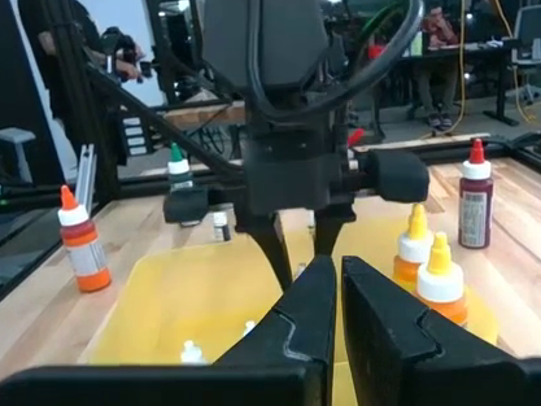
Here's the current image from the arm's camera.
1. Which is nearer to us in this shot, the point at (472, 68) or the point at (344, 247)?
That would be the point at (344, 247).
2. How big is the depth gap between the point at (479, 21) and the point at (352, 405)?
About 3.7 meters further away.
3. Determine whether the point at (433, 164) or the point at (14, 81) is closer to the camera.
That would be the point at (433, 164).
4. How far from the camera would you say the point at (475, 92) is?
I'd estimate 4.4 meters.
